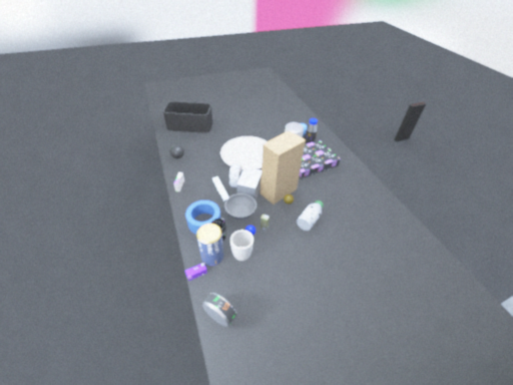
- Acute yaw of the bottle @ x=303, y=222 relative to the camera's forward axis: 35°
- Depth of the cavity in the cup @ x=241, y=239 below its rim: 7.1 centimetres
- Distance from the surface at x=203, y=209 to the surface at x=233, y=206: 10.4 centimetres
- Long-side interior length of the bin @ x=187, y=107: 19.4 centimetres
